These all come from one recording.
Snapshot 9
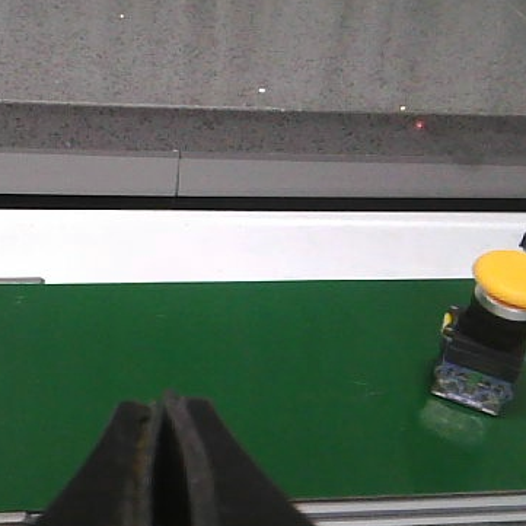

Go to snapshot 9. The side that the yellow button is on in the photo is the right.
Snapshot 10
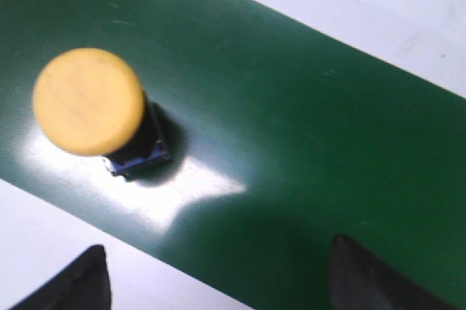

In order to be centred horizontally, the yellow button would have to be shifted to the right.
